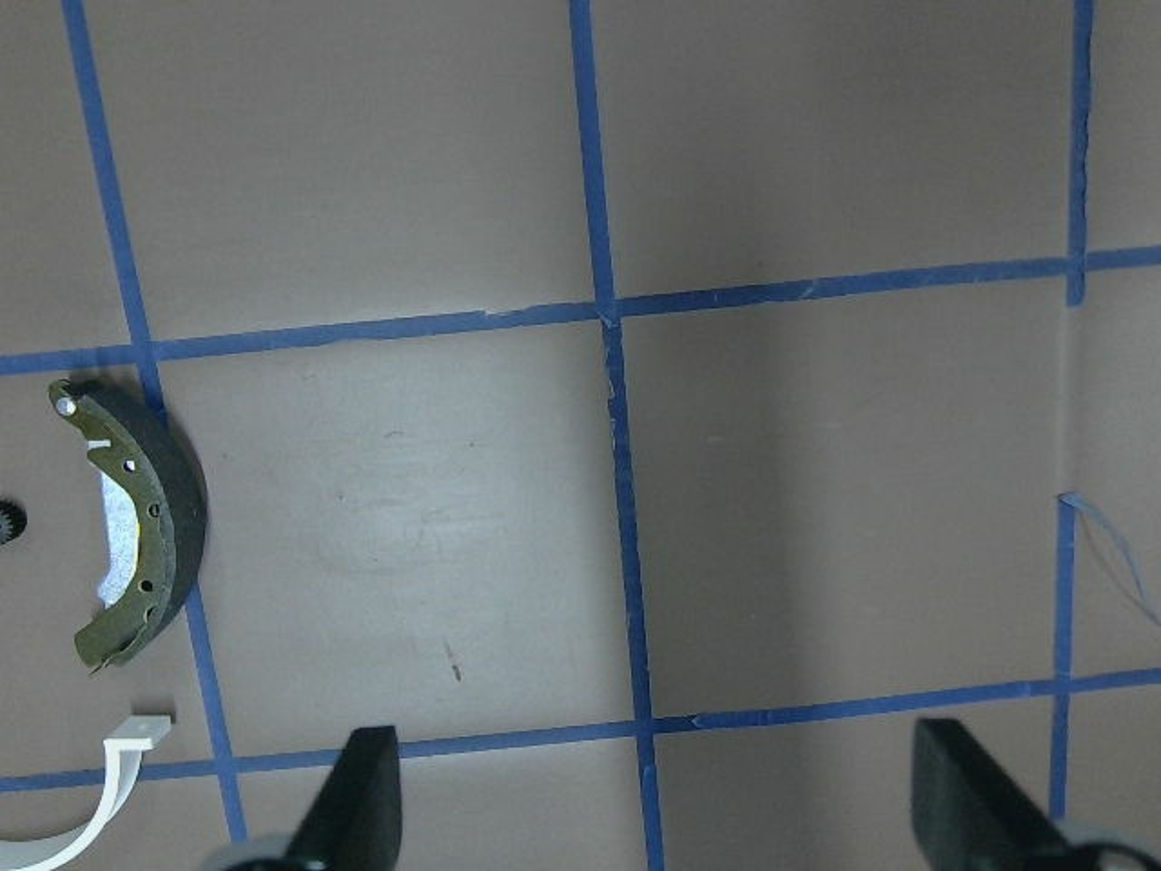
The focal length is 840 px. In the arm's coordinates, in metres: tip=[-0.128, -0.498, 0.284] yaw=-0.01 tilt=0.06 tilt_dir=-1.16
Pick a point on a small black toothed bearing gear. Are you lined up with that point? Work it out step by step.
Small black toothed bearing gear: pixel (13, 518)
Spot straight below the gripper: (599, 455)
Error right in the picture ≈ -0.315 m
Error up in the picture ≈ -0.025 m
Picture right, in the arm's axes = (cos(yaw), sin(yaw)) = (cos(-0.01), sin(-0.01)) = (1.000, -0.010)
Picture up, in the arm's axes = (-sin(yaw), cos(yaw)) = (0.010, 1.000)
Move = error right × picture right + error up × picture up = -0.315 × (1.000, -0.010) + (-0.025) × (0.010, 1.000) = (-0.315, -0.022) m
New position = tip + move = (-0.128, -0.498) + (-0.315, -0.022) = (-0.443, -0.520) m
Length of the move = √((-0.315)² + (-0.022)²) = 0.316 m
Lined up (within 0.02 m)? 0.316 ≥ 0.02, so no
